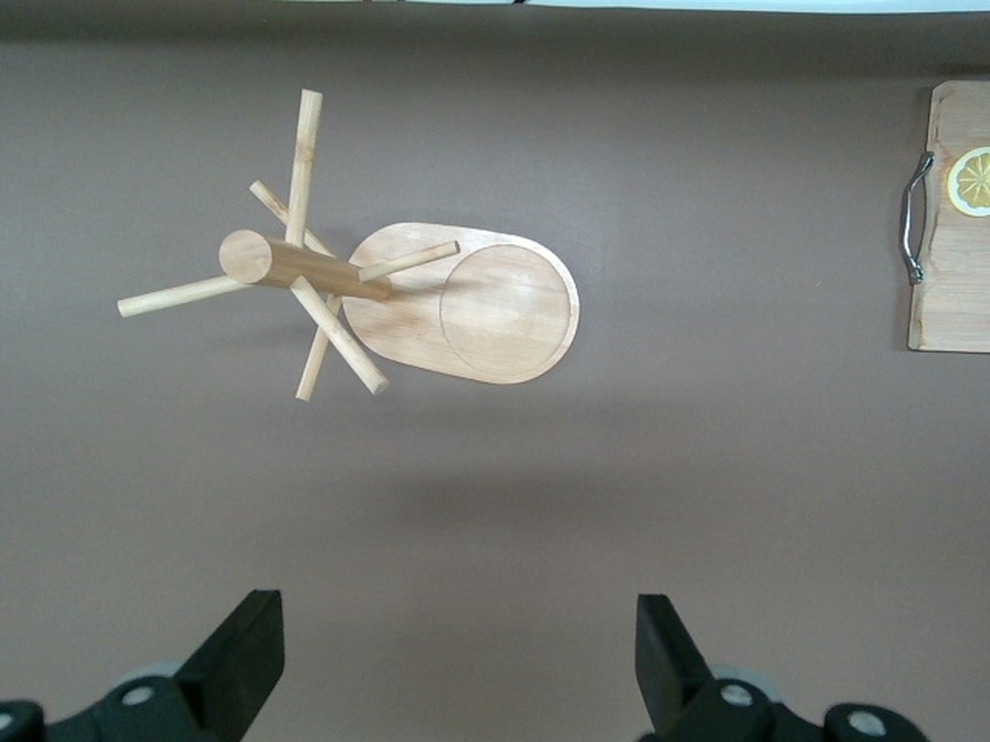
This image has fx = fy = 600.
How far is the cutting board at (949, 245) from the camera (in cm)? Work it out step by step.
Physical size: about 23.2 cm
Endpoints: (949, 82), (949, 350)
Size in the image = 350 - 82 = 268 px
Depth = focal length * physical size / size in the image = 600 * 23.2 / 268 = 51.9 cm
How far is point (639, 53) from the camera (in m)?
0.525
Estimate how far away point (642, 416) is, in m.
0.561
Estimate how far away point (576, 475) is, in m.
0.568
